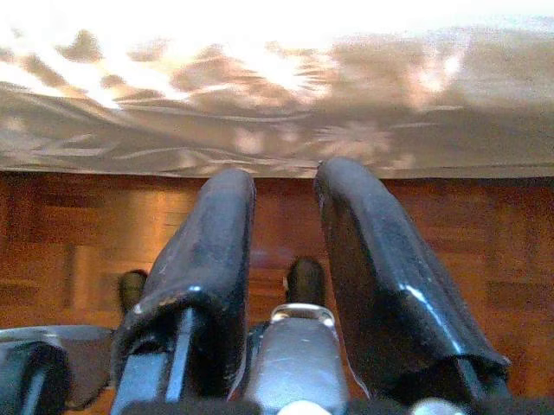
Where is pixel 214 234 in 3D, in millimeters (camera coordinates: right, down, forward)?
(-11, 5, 63)

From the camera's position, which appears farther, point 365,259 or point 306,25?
point 306,25

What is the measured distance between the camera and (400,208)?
0.229ft

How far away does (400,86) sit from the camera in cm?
32.4

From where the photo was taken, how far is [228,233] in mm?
64

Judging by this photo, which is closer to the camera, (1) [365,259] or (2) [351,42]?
(1) [365,259]

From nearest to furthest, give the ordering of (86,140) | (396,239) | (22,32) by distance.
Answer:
(396,239) < (22,32) < (86,140)

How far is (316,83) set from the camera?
32.3 cm

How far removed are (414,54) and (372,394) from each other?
318 millimetres

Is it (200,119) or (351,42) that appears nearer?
(351,42)

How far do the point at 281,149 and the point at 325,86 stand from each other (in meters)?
0.13

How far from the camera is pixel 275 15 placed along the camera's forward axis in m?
0.30

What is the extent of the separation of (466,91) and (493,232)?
0.52m

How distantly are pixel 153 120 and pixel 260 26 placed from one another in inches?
5.68

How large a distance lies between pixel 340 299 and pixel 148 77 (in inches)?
11.95

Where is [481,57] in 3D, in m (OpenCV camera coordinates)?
(0.191, -0.135, 0.312)

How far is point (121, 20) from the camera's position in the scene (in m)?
0.30

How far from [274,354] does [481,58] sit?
31.6cm

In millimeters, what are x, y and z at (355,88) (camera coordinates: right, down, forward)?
(77, -111, 327)

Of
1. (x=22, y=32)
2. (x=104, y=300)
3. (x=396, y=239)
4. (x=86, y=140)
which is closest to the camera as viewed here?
(x=396, y=239)

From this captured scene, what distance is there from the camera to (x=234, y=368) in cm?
6.6

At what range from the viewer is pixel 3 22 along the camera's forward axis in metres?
0.29

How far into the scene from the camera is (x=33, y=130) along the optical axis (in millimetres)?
370
